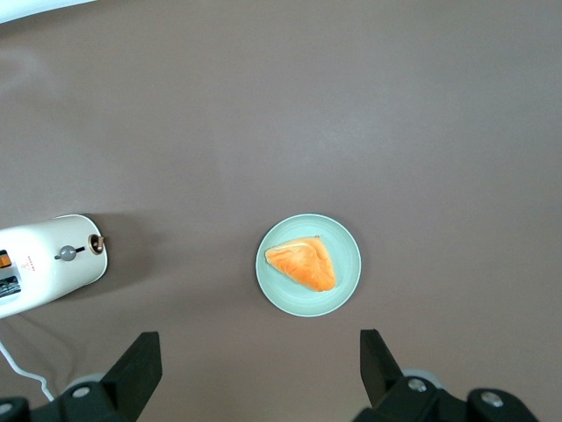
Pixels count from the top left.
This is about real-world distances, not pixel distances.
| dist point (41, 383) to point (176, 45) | 28.6 inches |
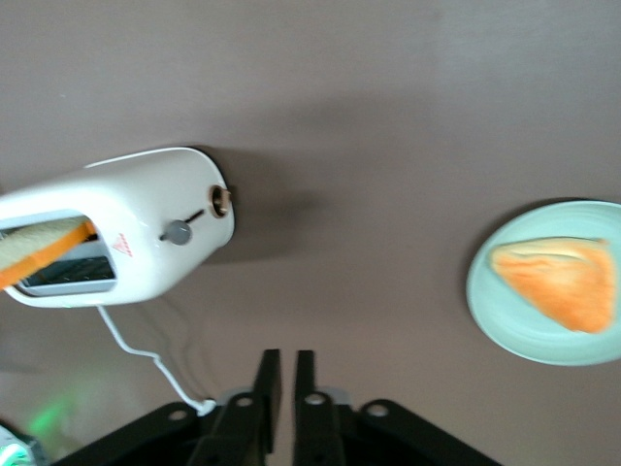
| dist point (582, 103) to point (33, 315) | 34.3 inches |
